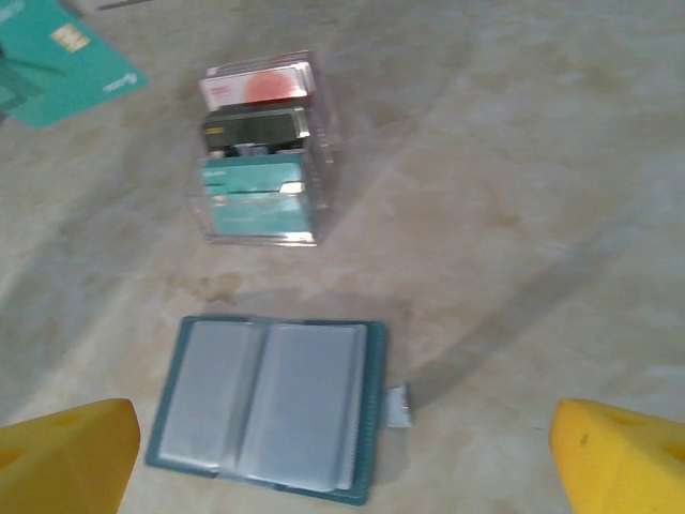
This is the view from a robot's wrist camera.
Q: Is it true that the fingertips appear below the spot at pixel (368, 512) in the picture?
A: no
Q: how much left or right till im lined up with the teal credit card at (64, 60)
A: 10.9 cm to the left
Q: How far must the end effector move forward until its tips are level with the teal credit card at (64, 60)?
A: 11.2 cm
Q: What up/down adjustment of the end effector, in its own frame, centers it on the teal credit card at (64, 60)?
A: 7.2 cm up
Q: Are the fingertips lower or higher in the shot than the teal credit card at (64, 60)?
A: lower
